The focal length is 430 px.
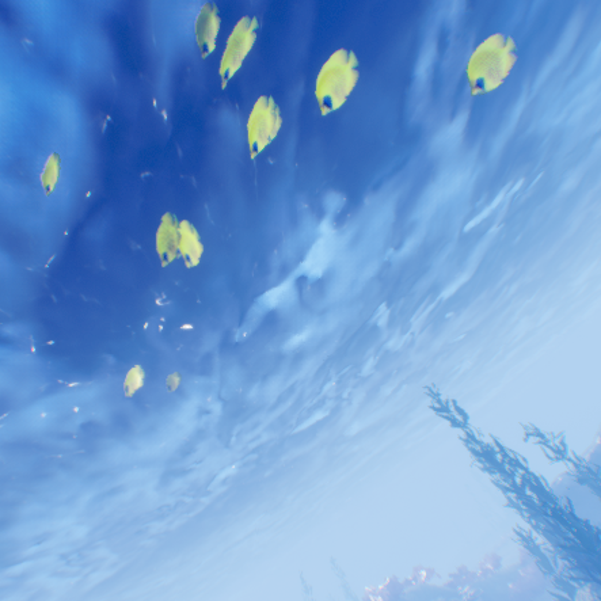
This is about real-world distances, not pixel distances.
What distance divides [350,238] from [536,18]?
6446mm

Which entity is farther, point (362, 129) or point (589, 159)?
point (589, 159)

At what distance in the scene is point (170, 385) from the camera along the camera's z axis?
34.5 ft

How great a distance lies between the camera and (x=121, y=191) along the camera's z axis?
7.51m

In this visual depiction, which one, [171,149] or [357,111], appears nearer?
[171,149]

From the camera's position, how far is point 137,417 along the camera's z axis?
12612 mm

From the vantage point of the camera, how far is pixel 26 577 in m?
15.6

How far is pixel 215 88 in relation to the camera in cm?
740

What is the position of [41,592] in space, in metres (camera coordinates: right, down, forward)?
(-11.79, 13.27, 17.56)

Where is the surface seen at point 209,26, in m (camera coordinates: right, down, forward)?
(-1.22, -3.52, 5.92)

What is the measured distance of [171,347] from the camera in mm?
11329

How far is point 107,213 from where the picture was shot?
761cm

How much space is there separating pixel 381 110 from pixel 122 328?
7.61 m

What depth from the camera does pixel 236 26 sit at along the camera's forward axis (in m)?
6.98

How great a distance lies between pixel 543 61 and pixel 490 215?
6020 mm

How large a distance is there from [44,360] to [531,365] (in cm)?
6927

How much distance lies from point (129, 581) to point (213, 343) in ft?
71.2

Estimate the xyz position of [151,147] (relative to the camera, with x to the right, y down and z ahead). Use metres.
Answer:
(-2.53, -2.53, 7.34)

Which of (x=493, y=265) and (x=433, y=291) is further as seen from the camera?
(x=493, y=265)

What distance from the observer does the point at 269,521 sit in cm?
3664

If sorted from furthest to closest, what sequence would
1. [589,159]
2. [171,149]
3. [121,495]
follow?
[589,159] > [121,495] > [171,149]

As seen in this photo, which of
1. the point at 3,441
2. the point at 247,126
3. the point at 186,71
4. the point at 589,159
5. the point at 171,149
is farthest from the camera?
the point at 589,159

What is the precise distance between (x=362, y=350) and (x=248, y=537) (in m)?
26.1
